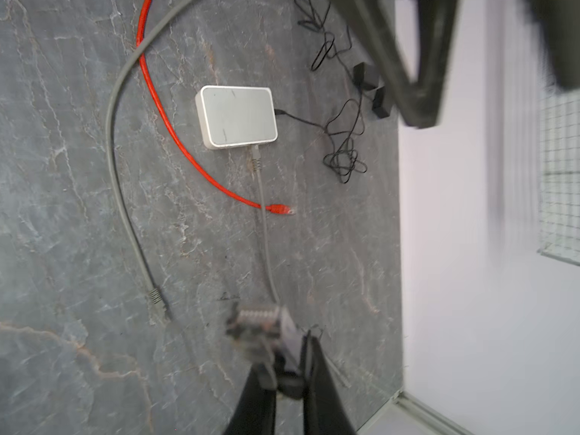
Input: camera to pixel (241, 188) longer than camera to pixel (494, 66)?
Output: no
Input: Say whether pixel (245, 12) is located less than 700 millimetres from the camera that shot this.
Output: yes
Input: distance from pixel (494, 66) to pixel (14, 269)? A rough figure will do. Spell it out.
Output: seven hundred fifty-four millimetres
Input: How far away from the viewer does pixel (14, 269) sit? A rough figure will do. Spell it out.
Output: two hundred twenty-seven millimetres
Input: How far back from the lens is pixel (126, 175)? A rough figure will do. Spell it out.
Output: two hundred seventy-five millimetres
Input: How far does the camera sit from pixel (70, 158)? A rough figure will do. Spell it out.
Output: two hundred forty-five millimetres
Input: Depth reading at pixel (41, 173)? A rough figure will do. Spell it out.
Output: two hundred thirty-three millimetres
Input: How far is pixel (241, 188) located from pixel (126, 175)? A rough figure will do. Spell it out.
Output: one hundred forty-one millimetres
